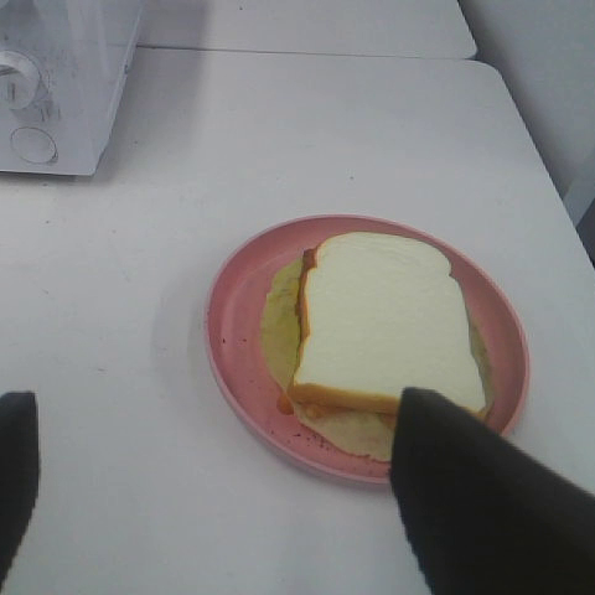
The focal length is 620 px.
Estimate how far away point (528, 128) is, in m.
0.650
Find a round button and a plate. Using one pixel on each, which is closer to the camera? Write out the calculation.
Round button: at (34, 145), depth: about 50.5 cm
Plate: at (243, 282), depth: about 45.1 cm
Compare the depths: 45.1 < 50.5
Closer: plate
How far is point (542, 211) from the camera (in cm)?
53.0
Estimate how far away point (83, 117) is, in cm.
48.3
